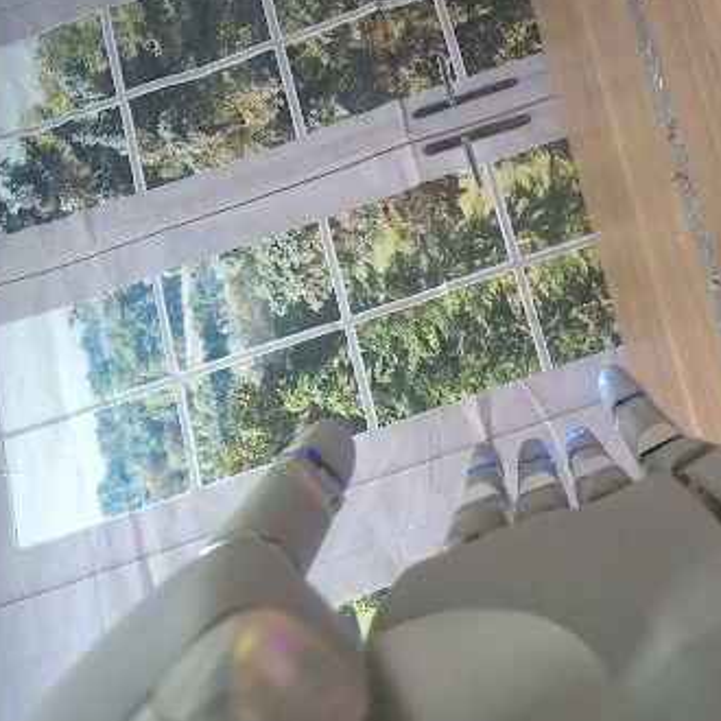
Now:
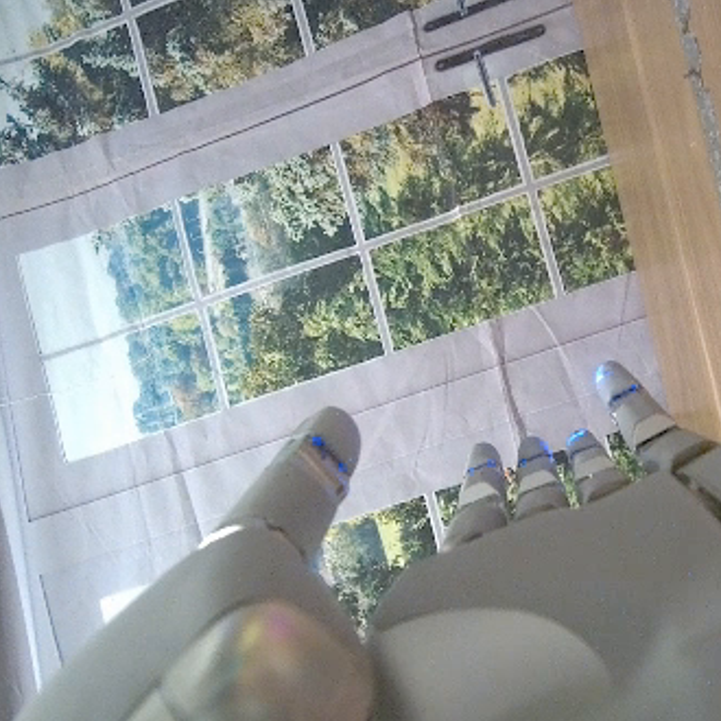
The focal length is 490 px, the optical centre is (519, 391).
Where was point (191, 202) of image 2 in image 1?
[173, 276]
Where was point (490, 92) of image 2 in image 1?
[477, 175]
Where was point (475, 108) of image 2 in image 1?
[462, 189]
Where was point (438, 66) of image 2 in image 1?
[426, 150]
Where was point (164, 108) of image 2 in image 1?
[152, 184]
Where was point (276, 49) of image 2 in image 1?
[267, 131]
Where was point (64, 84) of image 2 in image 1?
[51, 160]
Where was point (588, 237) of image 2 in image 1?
[575, 312]
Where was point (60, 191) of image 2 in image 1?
[37, 264]
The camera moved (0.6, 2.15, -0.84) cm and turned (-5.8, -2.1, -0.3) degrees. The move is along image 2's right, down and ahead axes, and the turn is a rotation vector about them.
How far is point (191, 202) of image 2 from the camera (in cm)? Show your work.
In image 1: (173, 276)
Lens distortion: small, but non-square pixels can throw off triangulation
Depth by eye ≈ 55.8 cm
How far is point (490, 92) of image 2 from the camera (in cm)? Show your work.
In image 1: (477, 175)
Lens distortion: small, but non-square pixels can throw off triangulation
Depth by eye ≈ 53.6 cm
